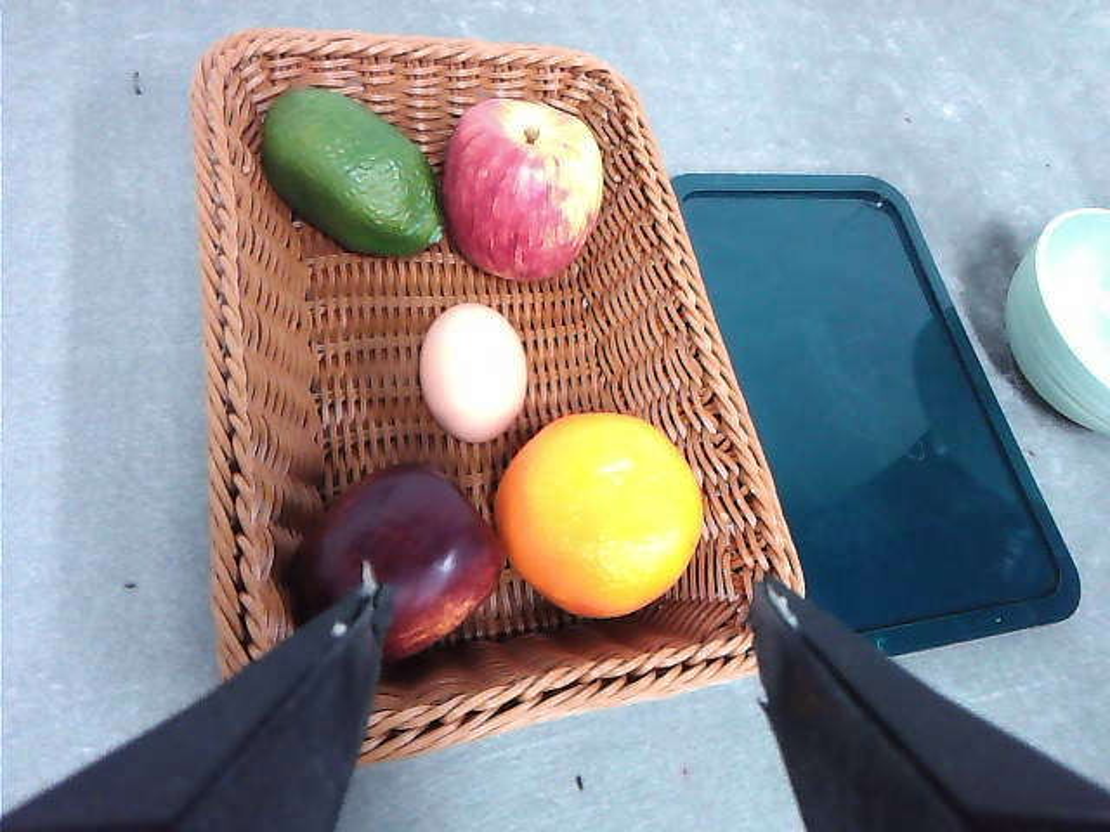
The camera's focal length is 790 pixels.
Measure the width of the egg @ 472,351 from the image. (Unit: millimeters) Roughly 42 mm.
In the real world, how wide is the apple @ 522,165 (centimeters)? roughly 6.8 cm
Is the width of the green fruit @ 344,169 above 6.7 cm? No
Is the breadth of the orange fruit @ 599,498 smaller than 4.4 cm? No
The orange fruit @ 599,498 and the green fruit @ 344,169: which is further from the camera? Probably the green fruit.
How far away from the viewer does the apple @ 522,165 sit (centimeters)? Close to 31.9 cm.
